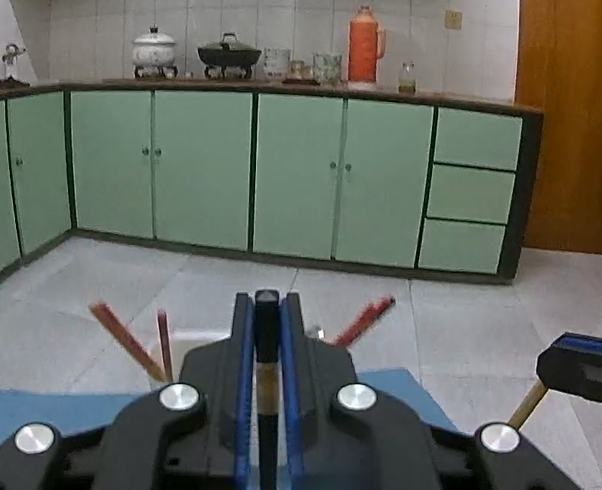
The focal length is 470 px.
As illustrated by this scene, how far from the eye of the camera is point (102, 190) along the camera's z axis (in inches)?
82.75

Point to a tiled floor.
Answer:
(112, 298)

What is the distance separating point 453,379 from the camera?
1.367 metres

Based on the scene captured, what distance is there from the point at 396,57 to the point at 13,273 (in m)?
2.114

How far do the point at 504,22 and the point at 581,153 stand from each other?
0.847 m

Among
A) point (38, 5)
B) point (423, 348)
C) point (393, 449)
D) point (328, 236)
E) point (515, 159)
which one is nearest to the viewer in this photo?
point (393, 449)

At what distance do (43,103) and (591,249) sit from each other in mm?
3052

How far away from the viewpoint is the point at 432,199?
73.86 inches

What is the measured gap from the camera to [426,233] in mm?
1935

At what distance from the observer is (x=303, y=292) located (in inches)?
73.74

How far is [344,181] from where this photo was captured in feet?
6.254

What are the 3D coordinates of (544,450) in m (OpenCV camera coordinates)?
(0.667, 0.571, 1.053)

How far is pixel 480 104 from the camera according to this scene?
5.587 ft

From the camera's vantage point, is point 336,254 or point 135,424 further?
point 336,254

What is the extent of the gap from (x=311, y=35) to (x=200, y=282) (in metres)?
1.356

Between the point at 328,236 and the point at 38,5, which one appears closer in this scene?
the point at 328,236

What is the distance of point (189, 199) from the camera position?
2.043m

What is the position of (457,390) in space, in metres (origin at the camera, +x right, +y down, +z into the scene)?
(0.479, 0.450, 1.320)
